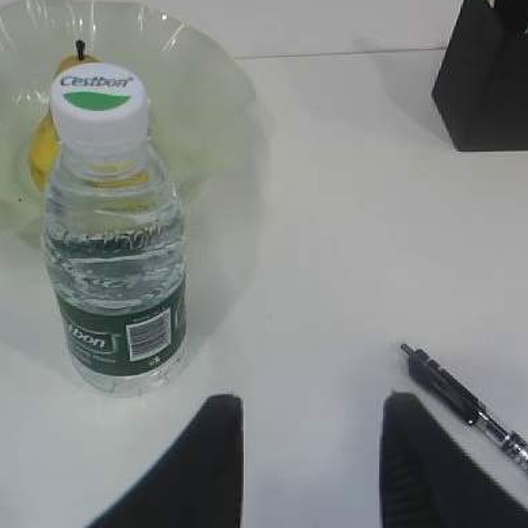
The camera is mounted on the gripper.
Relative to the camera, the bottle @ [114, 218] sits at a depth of 25.3 cm.
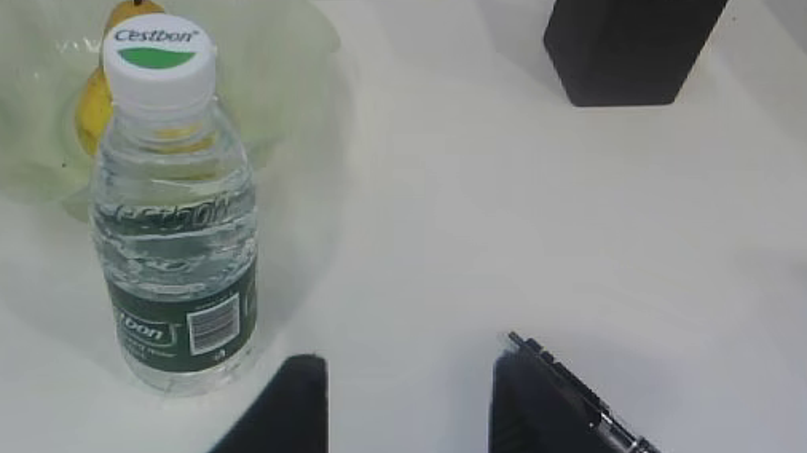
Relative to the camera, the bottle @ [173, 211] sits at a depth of 26.0 cm.
